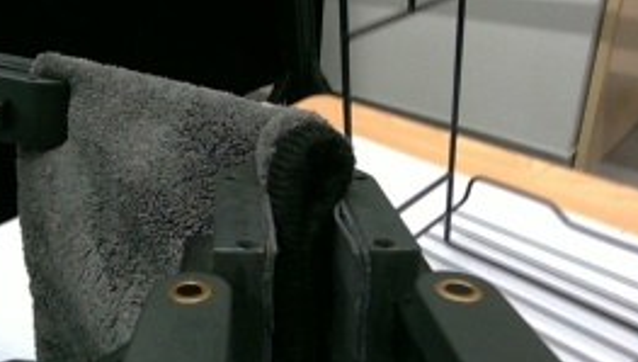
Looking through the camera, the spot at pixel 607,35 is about 137.6 centimetres away.
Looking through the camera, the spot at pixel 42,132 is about 16.7 centimetres away.
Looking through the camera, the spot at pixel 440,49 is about 165.7 centimetres away.
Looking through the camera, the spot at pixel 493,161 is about 55.5 centimetres away.
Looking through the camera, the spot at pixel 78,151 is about 16.4 centimetres away.
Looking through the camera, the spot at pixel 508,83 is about 156.8 centimetres away.
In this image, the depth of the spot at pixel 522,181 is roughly 52.4 centimetres.
